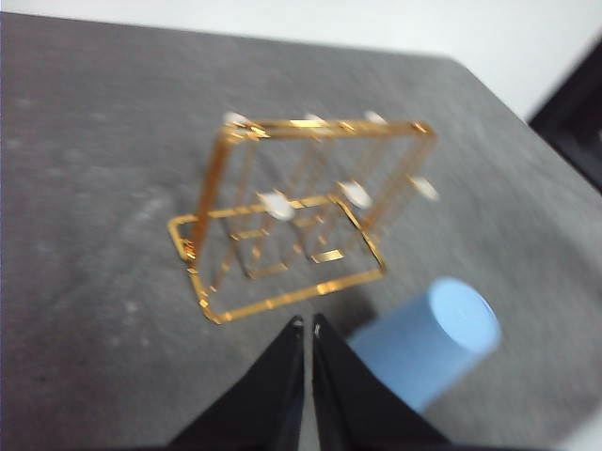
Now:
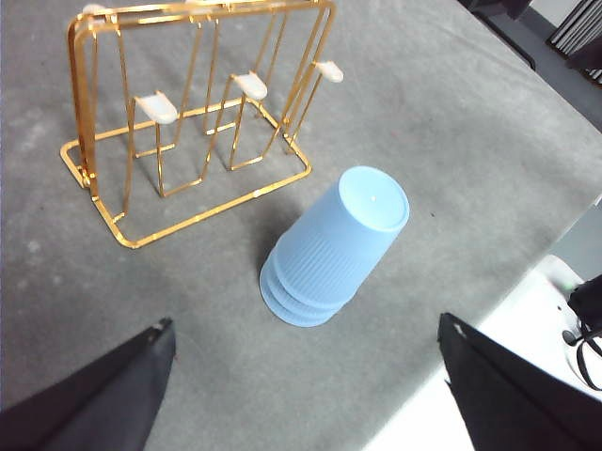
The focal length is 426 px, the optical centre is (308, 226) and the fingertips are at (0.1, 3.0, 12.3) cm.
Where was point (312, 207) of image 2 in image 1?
[393, 311]
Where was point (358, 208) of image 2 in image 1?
[450, 324]
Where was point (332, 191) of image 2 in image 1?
[420, 301]
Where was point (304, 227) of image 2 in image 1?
[386, 331]
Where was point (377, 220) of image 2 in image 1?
[468, 339]
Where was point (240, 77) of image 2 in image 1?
[346, 185]
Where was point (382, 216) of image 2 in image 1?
[472, 336]
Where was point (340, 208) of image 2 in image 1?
[429, 319]
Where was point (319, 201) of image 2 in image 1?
[401, 307]
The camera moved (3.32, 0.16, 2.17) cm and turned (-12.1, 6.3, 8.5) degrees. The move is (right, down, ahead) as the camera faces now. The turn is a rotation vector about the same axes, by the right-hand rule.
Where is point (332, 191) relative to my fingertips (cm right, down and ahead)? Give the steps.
In image 1: (420, 301)
Lens distortion: small
Without the rotation = (420, 301) rotated by (12.1, -6.3, -8.5) degrees = (373, 197)
Shift in x = 373 - 332 = 41 px
Pixels from centre = 373 - 308 = 65 px
Depth = (focal length × move right - pixels from centre × move ahead) / shift = (426 × 3.32 - 65 × 2.17) / 41 = (1414.32 - 141.05) / 41 = 1273.27 / 41 = 31.1 cm
Right of the camera = (x - centre x) × depth / focal length = (332 - 308) × 31.1 / 426 = 1.8 cm
Down from the camera = (y - centre y) × depth / focal length = (191 - 226) × 31.1 / 426 = -2.6 cm
Offset = (right, down, depth) - fingertips = (1.8, -2.6, 31.1) - (0.1, 3.0, 12.3) = (1.7, -5.6, 18.8) cm
Between the fingers? no
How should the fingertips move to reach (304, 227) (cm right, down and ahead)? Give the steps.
In image 1: (386, 331)
Lens distortion: small
Without the rotation = (386, 331) rotated by (12.1, -6.3, -8.5) degrees = (344, 230)
Shift in x = 344 - 304 = 40 px
Pixels from centre = 344 - 308 = 36 px
Depth = (focal length × move right - pixels from centre × move ahead) / shift = (426 × 3.32 - 36 × 2.17) / 40 = (1414.32 - 78.12) / 40 = 1336.2 / 40 = 33.4 cm
Right of the camera = (x - centre x) × depth / focal length = (304 - 308) × 33.4 / 426 = -0.3 cm
Down from the camera = (y - centre y) × depth / focal length = (227 - 226) × 33.4 / 426 = 0.1 cm
Offset = (right, down, depth) - fingertips = (-0.3, 0.1, 33.4) - (0.1, 3.0, 12.3) = (-0.4, -2.9, 21.1) cm
Between the fingers? no
